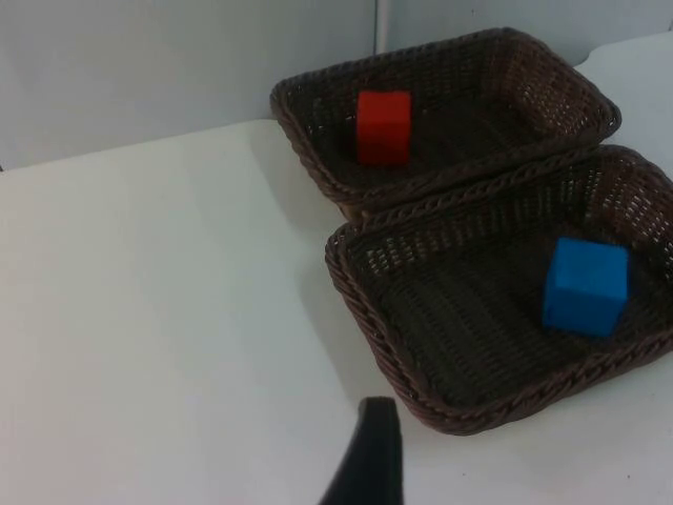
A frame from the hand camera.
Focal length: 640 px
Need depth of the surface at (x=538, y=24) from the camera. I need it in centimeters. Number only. 73.9
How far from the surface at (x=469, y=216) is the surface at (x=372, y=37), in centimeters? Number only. 25.3
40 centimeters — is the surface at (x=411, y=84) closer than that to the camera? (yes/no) No
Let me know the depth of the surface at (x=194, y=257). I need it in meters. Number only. 0.573
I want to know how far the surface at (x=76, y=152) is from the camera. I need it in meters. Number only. 0.658
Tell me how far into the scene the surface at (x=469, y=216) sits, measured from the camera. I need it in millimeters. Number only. 539
